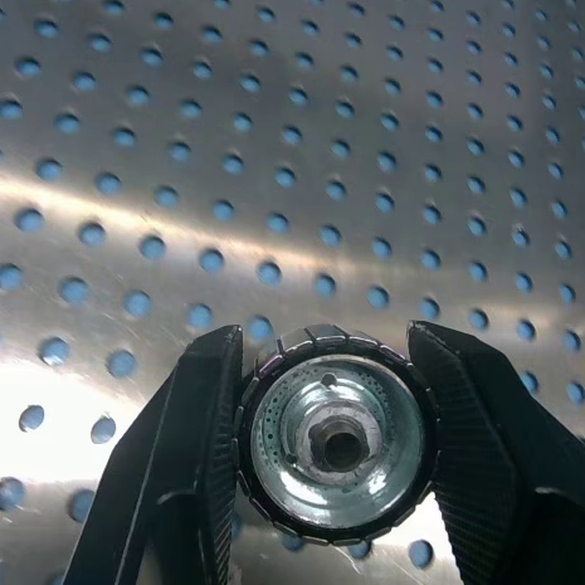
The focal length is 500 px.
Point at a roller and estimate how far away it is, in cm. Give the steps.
Position in the image: (336, 432)
Edge pixels: (308, 539), (364, 333)
Apparent size = sqrt((364 - 308)**2 + (539 - 333)**2) = 213 px
Real size ~ 3.6 cm
Distance from the camera = focal length * real size / apparent size = 500 * 3.6 / 213 = 8.5 cm
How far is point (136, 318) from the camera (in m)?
0.136
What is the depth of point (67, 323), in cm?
13.1
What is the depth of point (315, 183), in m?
0.165
